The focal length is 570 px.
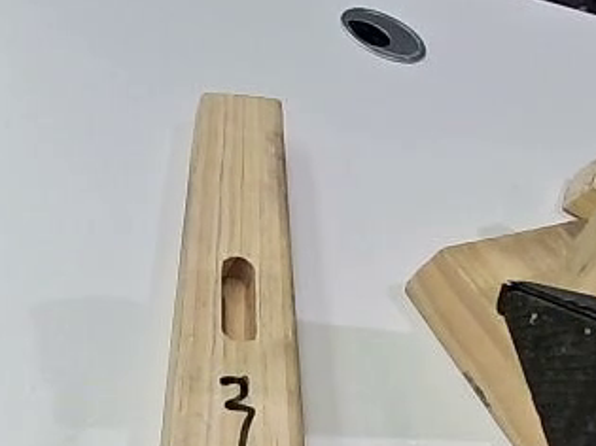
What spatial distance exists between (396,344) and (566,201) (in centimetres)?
15.3

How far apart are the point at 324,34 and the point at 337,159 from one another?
12.1 cm

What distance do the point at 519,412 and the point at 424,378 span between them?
31 mm

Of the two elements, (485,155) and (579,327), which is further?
(485,155)

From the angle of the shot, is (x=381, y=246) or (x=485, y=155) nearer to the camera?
(x=381, y=246)

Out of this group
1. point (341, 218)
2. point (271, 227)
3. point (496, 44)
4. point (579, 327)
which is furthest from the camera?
point (496, 44)

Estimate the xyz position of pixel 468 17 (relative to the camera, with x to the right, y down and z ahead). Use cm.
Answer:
(12.8, -15.6, 46.1)

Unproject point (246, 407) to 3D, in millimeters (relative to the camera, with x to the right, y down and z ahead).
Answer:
(-14, 49, 151)

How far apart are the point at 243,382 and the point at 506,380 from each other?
92mm

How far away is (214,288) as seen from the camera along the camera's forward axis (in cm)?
17.3

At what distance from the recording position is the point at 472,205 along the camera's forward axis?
28.8 centimetres

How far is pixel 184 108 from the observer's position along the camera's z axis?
0.861 feet

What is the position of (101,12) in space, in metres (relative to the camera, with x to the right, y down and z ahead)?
(-0.102, -0.109, 0.292)

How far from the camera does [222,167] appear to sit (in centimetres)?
21.2

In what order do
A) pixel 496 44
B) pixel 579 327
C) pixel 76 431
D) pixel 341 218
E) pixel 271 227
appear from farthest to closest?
pixel 496 44 > pixel 341 218 > pixel 271 227 > pixel 76 431 > pixel 579 327

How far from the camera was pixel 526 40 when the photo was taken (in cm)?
46.9

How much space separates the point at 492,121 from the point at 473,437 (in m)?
0.214

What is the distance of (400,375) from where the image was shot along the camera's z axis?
0.206 m

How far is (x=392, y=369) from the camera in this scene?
0.207 m

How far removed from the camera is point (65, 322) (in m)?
0.171

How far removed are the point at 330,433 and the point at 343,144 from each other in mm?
150

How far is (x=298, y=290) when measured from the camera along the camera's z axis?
21.4cm

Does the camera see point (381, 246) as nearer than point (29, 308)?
No
